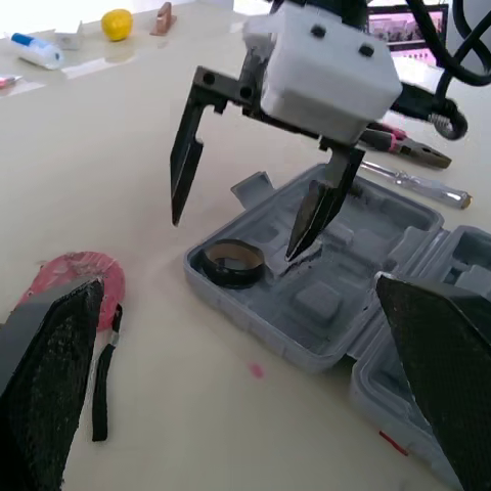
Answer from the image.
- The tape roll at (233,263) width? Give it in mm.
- 41 millimetres
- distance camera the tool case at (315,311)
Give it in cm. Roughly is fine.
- 25 centimetres
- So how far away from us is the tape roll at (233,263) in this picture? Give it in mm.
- 270 millimetres
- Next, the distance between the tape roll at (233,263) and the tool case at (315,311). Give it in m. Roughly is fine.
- 0.06 metres
